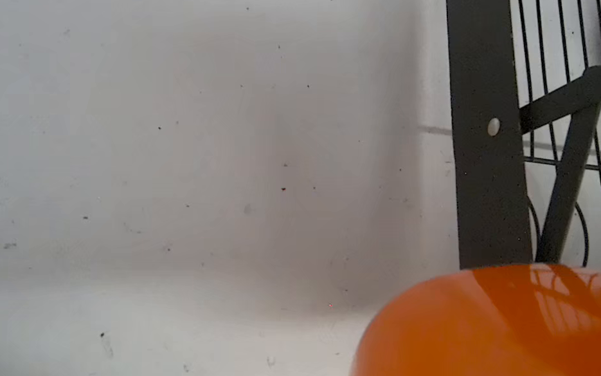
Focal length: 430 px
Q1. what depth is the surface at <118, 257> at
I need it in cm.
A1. about 20.4 cm

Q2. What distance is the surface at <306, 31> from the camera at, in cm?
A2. about 25.3 cm

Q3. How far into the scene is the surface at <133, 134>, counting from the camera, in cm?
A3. about 21.8 cm

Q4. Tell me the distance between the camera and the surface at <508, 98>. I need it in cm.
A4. about 19.4 cm

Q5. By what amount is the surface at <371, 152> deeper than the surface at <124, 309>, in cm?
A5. about 4.7 cm

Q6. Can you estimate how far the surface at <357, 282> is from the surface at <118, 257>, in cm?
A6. about 11.7 cm

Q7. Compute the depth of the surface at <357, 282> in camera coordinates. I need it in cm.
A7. about 22.8 cm

